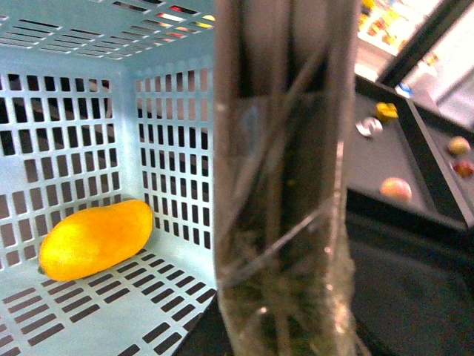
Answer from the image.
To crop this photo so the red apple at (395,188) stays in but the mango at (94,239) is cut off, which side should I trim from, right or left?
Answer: left
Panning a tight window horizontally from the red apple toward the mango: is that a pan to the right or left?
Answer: left
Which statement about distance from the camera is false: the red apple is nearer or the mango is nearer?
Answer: the red apple is nearer
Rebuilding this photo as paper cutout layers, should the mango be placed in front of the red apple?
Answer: yes
